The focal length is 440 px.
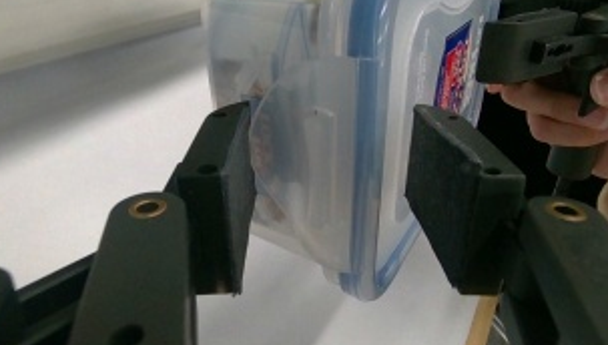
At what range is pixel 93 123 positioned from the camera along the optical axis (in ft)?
0.81

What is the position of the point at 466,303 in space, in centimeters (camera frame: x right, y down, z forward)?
(12.7, 10.2, 34.5)

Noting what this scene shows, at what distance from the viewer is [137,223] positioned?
7.1 cm

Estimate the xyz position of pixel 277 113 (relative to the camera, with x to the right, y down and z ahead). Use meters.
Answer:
(-0.007, -0.016, 0.120)

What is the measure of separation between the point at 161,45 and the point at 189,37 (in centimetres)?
2.8

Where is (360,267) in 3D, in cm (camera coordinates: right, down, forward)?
(1.6, 2.7, 12.8)

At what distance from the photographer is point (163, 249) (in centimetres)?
6.5

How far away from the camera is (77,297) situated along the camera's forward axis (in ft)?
0.23

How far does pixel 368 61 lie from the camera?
95mm

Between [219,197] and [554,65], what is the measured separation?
0.512 feet

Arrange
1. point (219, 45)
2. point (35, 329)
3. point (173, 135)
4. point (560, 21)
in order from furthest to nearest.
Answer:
point (173, 135) > point (560, 21) > point (219, 45) > point (35, 329)

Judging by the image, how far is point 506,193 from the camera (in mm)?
78

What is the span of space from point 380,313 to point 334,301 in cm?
3.7

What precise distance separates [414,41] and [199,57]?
0.24 metres

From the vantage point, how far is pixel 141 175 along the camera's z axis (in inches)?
9.71

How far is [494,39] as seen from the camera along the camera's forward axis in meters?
0.16

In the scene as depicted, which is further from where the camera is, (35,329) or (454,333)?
(454,333)

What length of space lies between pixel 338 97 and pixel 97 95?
0.674 ft

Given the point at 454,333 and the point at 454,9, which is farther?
the point at 454,333

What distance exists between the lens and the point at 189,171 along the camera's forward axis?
0.08m

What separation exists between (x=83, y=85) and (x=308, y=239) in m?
0.19

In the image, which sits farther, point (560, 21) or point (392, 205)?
point (560, 21)

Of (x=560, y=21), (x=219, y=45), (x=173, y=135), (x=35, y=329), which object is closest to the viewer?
(x=35, y=329)
